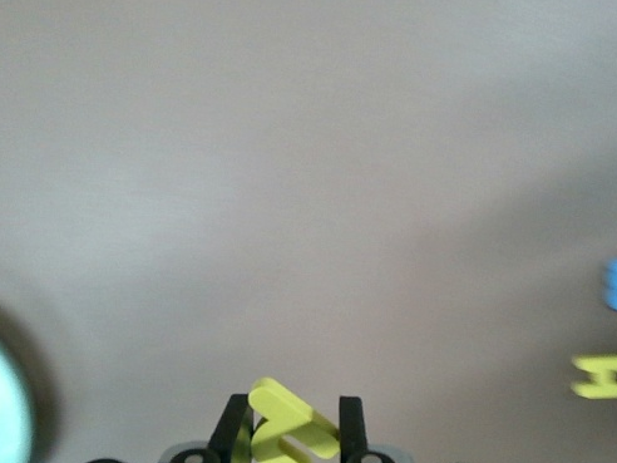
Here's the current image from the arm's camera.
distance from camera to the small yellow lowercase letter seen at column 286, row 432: 14.8 cm
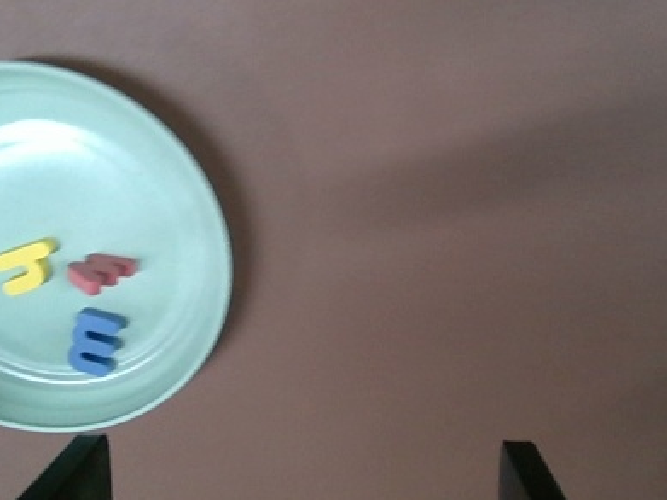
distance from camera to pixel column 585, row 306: 37.3 cm
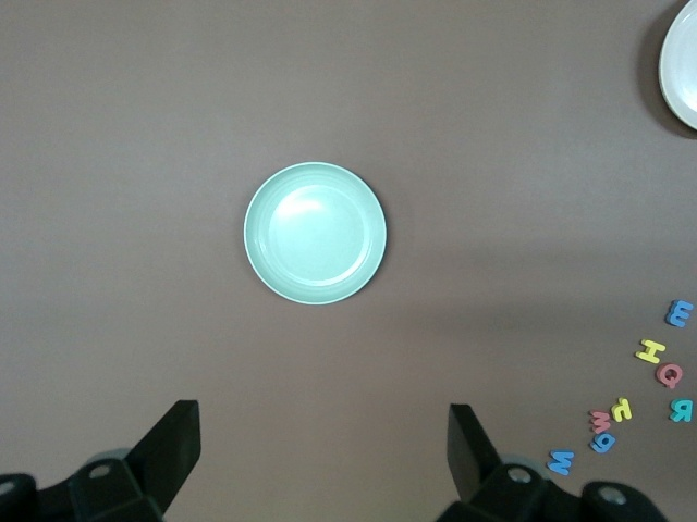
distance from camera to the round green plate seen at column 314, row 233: 61.0 cm
